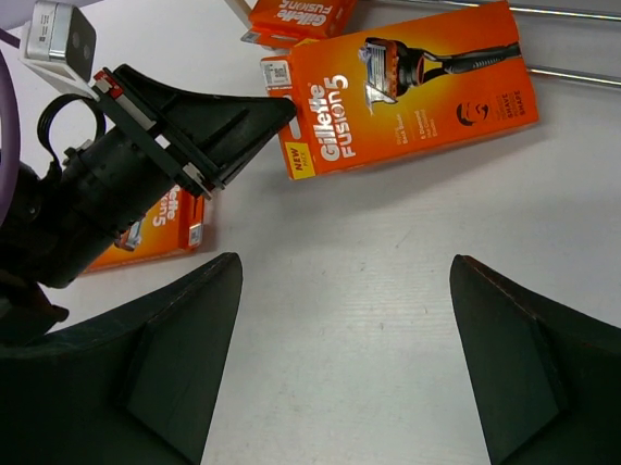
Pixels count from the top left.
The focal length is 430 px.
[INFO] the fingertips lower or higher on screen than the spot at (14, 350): Higher.
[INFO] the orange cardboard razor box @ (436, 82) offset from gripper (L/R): 72 mm right.
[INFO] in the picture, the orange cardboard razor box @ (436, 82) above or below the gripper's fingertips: Above.
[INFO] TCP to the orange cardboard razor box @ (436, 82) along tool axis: 200 mm.
